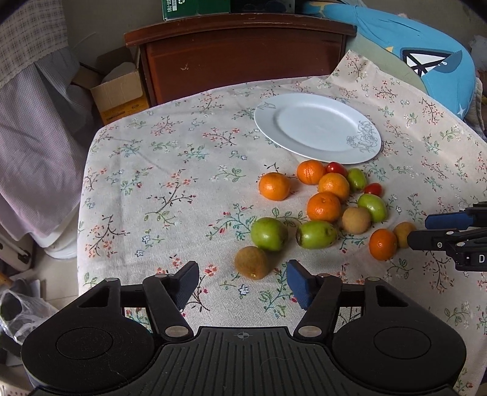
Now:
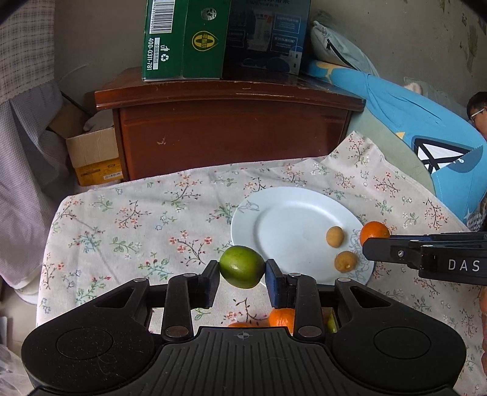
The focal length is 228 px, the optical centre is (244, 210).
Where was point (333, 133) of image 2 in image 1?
[332, 56]
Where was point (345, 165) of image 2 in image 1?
[347, 81]
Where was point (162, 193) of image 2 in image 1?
[190, 108]
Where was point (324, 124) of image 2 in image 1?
[323, 47]
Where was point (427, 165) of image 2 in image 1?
[416, 70]
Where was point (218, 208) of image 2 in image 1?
[241, 110]
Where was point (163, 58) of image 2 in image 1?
[180, 2]
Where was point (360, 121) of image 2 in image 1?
[354, 45]
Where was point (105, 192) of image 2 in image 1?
[138, 115]
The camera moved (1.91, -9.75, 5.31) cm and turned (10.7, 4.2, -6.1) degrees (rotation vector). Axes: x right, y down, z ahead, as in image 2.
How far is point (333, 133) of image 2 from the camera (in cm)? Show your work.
Match in image 1: (332, 56)
Lens distortion: too large to triangulate
Depth: about 44.3 cm
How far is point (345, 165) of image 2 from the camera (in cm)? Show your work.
Match in image 1: (347, 81)
Lens distortion: too large to triangulate
Depth: about 45.4 cm
